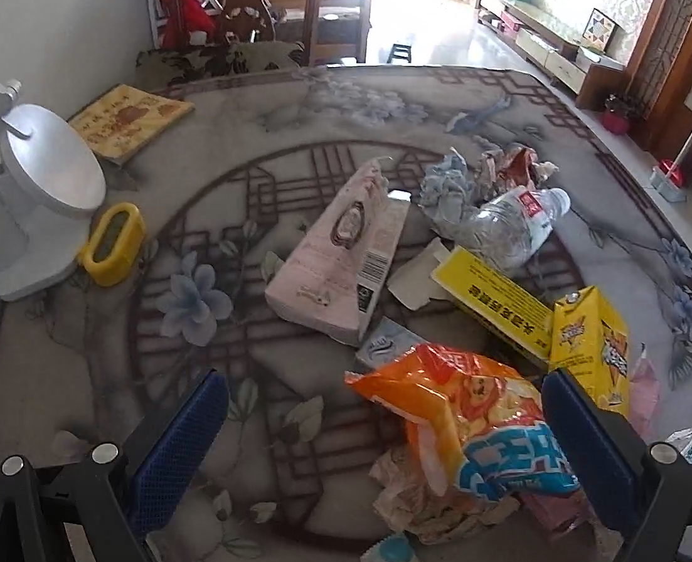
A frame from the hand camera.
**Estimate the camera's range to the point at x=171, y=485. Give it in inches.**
2.9 inches

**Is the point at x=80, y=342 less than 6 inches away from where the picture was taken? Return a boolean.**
False

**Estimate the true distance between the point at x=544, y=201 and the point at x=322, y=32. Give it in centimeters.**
197.9 centimeters

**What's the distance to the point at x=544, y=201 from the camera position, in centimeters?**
32.6 centimeters

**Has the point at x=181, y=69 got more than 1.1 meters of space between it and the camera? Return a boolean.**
False

